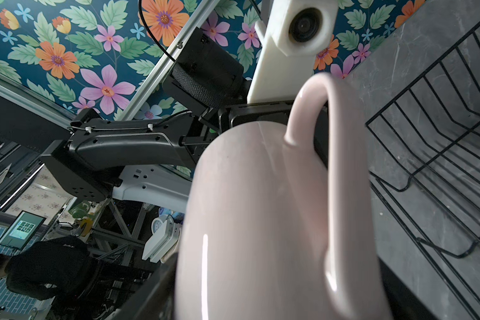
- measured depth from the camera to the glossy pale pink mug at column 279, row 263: 62 mm
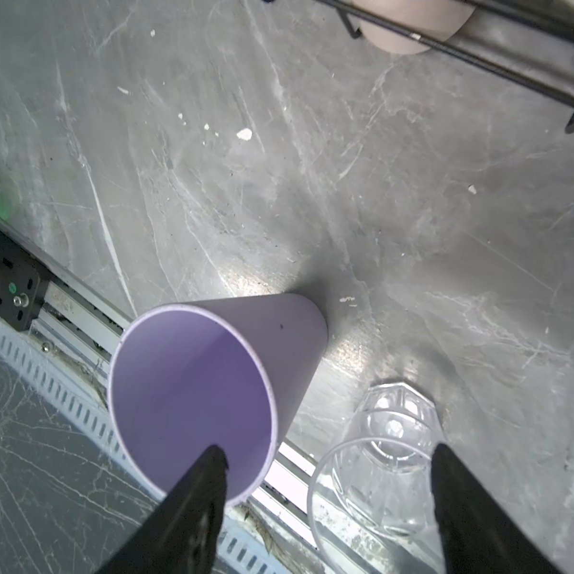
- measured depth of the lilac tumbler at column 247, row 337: 132 mm
